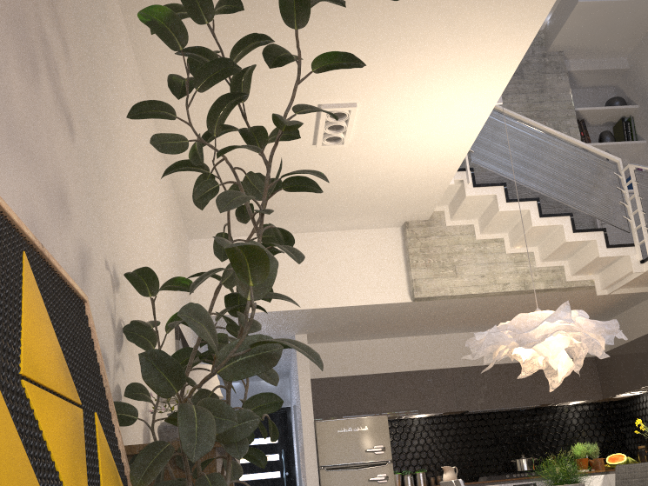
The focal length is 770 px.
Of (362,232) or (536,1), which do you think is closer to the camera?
(536,1)

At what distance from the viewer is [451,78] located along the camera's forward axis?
17.4ft

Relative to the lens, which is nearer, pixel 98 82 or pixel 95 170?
pixel 95 170

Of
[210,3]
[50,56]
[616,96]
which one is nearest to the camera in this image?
[50,56]

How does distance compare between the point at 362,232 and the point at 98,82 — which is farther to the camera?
the point at 362,232

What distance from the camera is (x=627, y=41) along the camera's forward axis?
873cm

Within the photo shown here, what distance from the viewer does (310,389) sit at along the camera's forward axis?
880cm

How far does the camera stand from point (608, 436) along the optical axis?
9.49 meters

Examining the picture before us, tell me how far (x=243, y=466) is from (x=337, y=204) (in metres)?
6.02

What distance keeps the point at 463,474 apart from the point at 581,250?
3265mm

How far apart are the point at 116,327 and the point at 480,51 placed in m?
2.97

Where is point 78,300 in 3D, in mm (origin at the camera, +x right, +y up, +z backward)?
(-771, -181, -2419)

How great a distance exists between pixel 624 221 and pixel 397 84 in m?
3.11

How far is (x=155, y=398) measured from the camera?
169 inches

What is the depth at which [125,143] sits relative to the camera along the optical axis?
410 cm

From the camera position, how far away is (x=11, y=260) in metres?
1.72

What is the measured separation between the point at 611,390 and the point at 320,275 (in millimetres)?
3897

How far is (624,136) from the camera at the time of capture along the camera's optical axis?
8905 mm

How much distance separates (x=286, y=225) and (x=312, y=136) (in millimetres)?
1980

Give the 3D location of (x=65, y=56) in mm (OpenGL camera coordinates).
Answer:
(-933, 674, -2810)

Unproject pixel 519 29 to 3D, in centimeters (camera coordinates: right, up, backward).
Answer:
(121, 132, -481)

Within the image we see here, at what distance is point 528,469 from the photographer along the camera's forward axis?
349 inches

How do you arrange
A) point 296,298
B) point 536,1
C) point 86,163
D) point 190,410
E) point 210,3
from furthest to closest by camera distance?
1. point 296,298
2. point 536,1
3. point 210,3
4. point 86,163
5. point 190,410
